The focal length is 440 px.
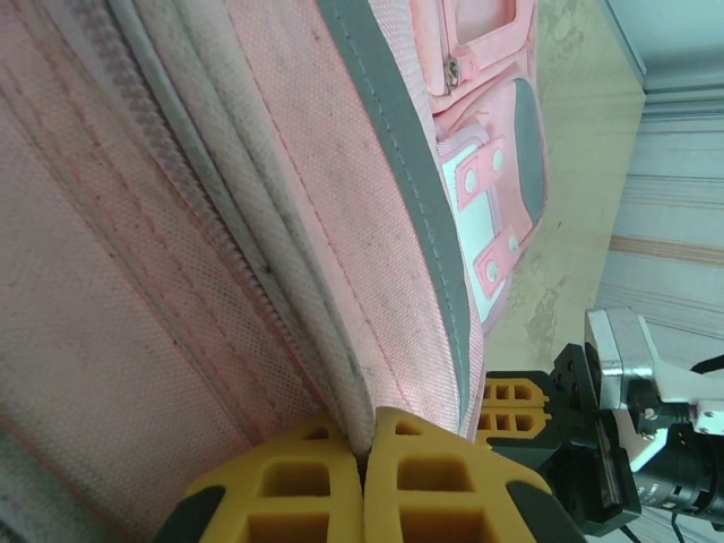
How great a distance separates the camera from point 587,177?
58.0cm

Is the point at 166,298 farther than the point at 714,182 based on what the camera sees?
No

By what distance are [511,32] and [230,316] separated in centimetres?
26.6

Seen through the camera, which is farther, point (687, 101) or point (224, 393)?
point (687, 101)

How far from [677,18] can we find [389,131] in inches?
30.82

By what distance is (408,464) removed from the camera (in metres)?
0.072

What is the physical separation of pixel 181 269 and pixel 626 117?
74.8 centimetres

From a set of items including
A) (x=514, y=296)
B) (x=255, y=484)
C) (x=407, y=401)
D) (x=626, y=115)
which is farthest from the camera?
(x=626, y=115)

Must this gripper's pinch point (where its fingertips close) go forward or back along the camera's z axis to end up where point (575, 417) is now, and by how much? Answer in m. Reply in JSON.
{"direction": "forward", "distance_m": 0.155}

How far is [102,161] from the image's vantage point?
62 mm

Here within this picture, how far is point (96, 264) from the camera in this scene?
0.214 feet

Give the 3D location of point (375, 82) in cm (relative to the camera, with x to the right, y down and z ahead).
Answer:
(0.3, -3.6, 8.5)

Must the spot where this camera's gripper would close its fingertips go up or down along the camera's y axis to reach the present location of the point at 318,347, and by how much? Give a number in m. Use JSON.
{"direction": "up", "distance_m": 0.021}

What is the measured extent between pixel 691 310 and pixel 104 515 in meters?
0.821

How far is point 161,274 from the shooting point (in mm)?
69

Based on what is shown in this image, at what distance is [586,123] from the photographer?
54.2 cm

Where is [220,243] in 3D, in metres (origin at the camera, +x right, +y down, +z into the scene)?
(-0.022, -0.004, 0.070)

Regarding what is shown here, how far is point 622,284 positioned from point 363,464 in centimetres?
80.6

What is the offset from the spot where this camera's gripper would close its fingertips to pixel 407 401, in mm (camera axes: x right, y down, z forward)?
(10, -5, 5)

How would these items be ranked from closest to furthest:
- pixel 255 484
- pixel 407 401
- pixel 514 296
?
pixel 255 484 < pixel 407 401 < pixel 514 296

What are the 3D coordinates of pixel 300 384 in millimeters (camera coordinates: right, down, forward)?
(-10, 21, 81)

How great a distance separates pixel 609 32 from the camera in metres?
0.539

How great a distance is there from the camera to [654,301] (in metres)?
0.707

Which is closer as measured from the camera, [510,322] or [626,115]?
[510,322]

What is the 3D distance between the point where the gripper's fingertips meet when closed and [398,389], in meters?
0.012

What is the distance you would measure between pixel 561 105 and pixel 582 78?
0.060m

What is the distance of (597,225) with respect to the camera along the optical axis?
646 mm
